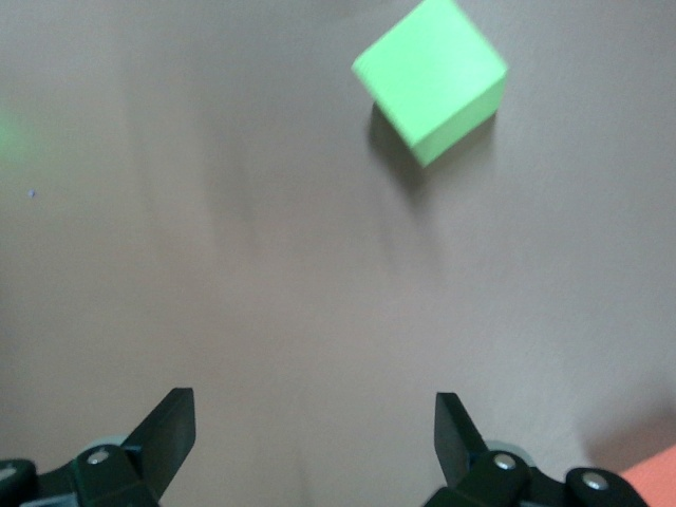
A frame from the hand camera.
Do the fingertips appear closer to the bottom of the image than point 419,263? Yes.
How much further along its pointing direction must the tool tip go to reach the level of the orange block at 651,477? About 7.3 cm.
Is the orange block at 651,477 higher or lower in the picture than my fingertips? Lower.
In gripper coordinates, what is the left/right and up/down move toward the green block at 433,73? Right by 6.0 cm, then up by 15.7 cm.
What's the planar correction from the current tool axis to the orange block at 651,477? Right by 19.5 cm, then down by 7.6 cm.
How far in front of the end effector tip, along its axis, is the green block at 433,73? About 7.0 cm.
